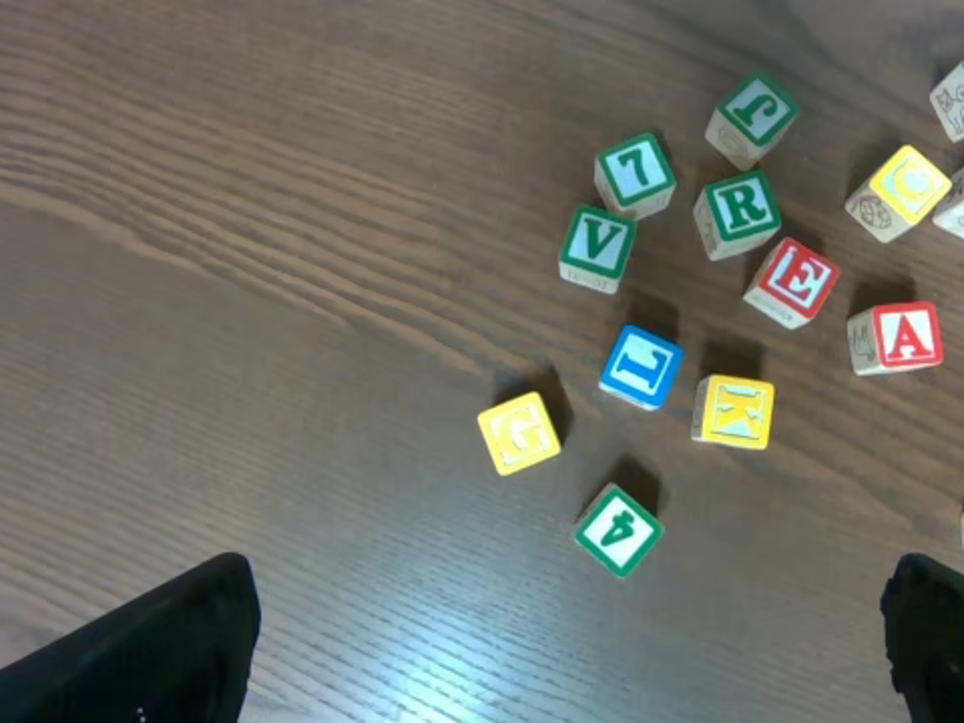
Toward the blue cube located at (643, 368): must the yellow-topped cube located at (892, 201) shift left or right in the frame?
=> Left.
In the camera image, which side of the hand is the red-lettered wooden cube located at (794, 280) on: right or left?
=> Right.
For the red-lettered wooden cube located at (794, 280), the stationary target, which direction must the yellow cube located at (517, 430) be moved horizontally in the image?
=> Right.
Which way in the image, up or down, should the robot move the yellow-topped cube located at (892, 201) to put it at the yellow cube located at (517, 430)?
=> Down.
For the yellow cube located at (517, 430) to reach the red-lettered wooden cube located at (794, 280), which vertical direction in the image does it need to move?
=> Up.
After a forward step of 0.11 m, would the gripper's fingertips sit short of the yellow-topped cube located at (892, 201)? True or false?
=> True.
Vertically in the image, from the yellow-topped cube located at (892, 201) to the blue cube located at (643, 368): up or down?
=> Down.
